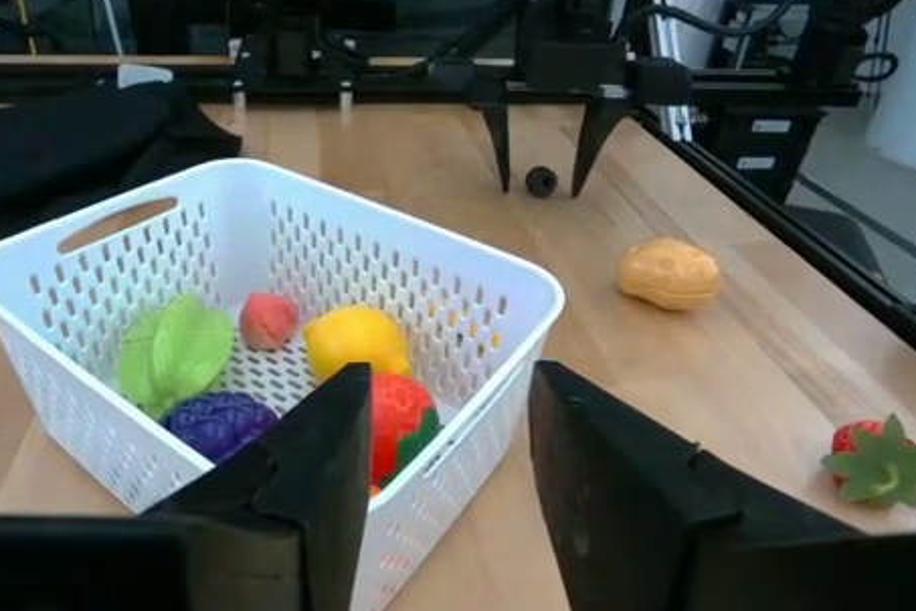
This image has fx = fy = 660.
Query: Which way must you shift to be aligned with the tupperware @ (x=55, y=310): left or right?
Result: left
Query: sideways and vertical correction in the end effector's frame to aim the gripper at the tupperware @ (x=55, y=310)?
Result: 6.0in to the left, 2.1in down
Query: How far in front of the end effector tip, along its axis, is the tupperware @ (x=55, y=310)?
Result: 6.3in
